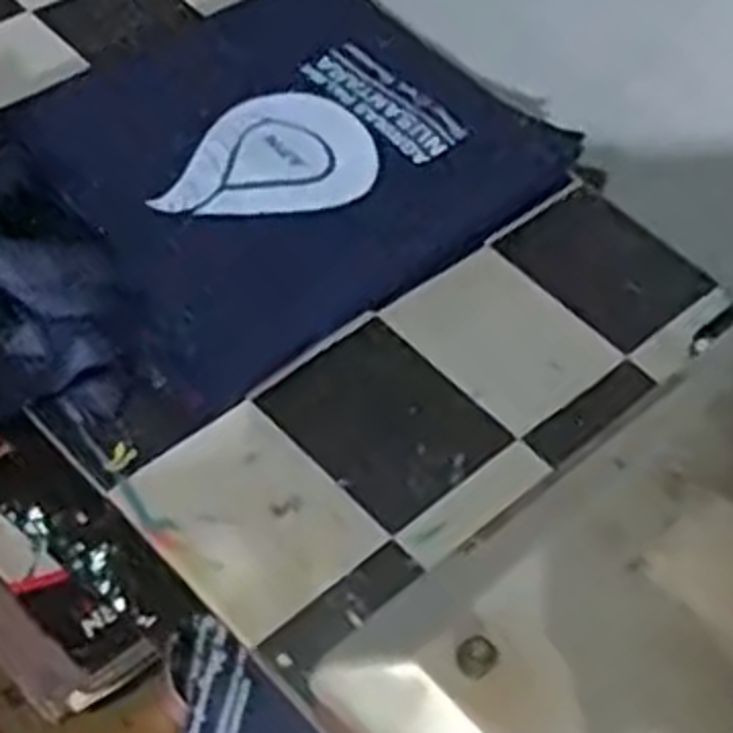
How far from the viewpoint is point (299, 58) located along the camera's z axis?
1.086 m

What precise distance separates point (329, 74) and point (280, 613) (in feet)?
1.644

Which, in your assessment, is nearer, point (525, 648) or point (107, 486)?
point (525, 648)

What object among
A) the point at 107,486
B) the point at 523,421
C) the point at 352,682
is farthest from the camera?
the point at 523,421

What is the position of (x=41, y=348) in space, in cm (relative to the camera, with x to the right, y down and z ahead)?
(-21.4, -1.2, 82.1)

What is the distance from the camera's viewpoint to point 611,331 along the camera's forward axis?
997mm

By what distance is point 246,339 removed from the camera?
0.892 metres

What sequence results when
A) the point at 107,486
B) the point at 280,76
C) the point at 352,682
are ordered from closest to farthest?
the point at 352,682, the point at 107,486, the point at 280,76

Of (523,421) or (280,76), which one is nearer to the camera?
(523,421)

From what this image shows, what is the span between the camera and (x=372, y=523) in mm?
840

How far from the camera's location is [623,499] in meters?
0.637

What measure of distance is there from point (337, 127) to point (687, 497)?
507 millimetres

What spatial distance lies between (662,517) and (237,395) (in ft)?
1.087

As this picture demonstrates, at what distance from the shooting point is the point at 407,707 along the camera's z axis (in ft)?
1.776

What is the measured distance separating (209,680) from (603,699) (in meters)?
0.594

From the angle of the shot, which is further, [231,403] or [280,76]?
[280,76]

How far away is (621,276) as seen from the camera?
1027mm

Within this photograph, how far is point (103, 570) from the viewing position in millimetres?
1141

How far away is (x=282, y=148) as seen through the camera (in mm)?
1016

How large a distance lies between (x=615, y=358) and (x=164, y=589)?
443 millimetres

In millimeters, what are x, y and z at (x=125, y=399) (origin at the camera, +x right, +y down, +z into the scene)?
(-162, 22, 845)

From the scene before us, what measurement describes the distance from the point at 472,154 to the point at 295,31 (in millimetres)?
187

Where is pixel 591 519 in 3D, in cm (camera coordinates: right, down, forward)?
(10.5, 7.3, 62.4)
